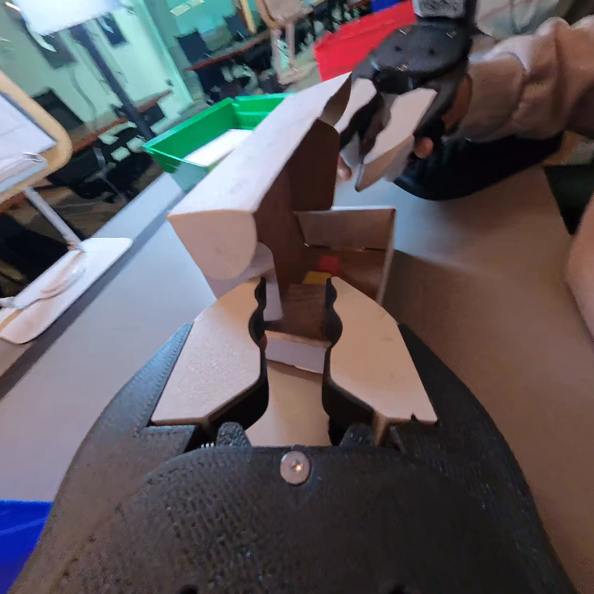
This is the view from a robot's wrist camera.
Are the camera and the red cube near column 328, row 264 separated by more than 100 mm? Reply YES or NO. YES
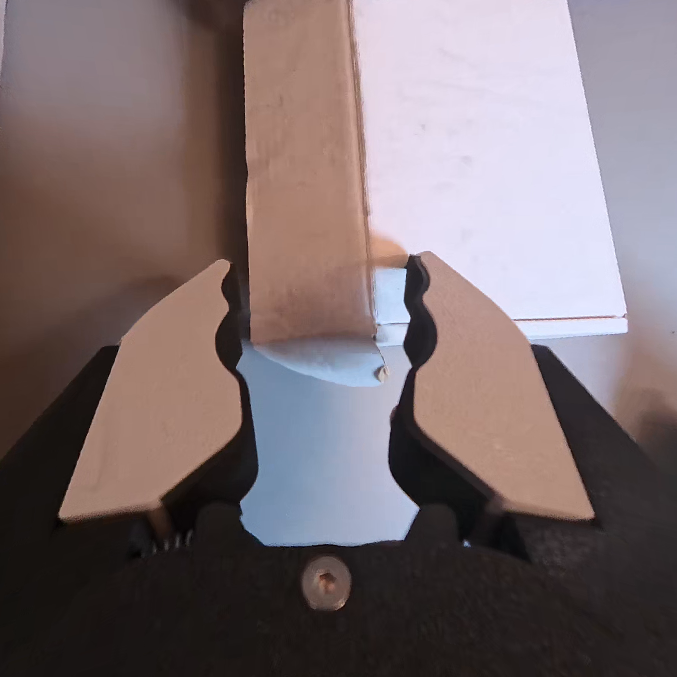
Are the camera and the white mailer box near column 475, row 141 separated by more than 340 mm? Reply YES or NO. NO
